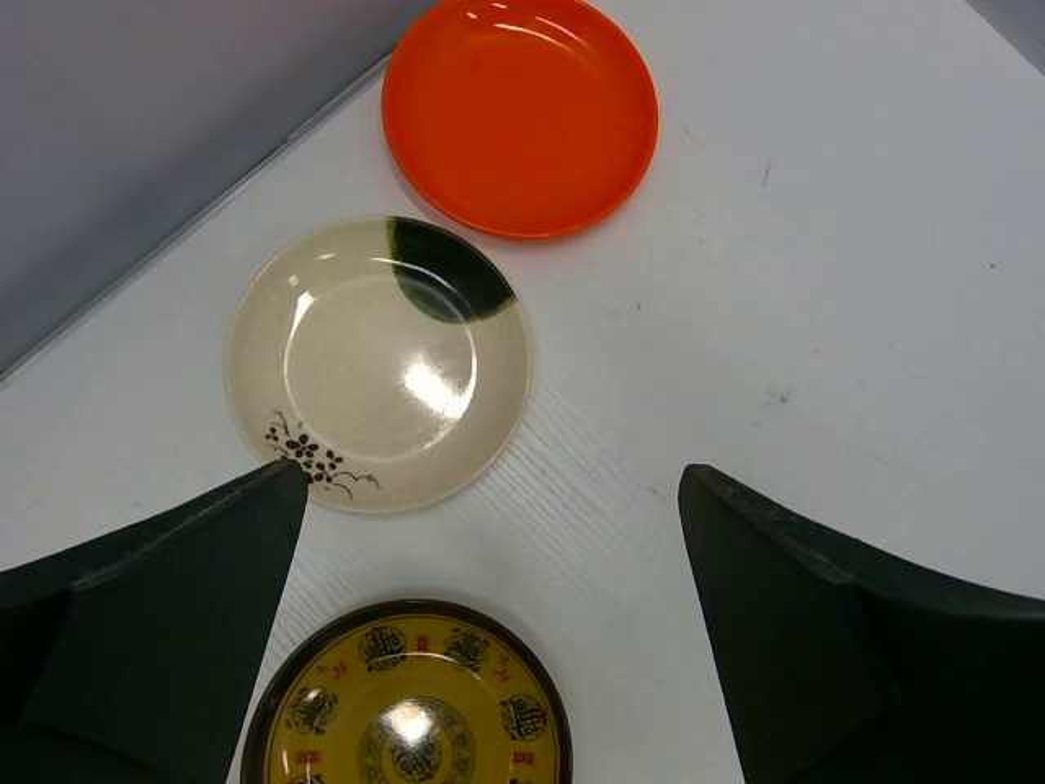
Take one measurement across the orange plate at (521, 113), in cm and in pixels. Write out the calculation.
Actual span ≈ 15.2 cm
Edge pixels: (382, 120), (658, 120)
Span in pixels = 658 − 382 = 276 px
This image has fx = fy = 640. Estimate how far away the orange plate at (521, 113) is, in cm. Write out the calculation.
Distance = focal length × actual span ÷ span in pixels = 640 × 15.2 ÷ 276 = 35.2 cm
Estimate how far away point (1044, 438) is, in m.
0.363
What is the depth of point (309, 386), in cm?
32.4
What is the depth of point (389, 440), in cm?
32.4
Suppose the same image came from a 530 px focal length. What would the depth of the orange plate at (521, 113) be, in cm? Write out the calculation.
Distance = focal length × actual span ÷ span in pixels = 530 × 15.2 ÷ 276 = 29.2 cm
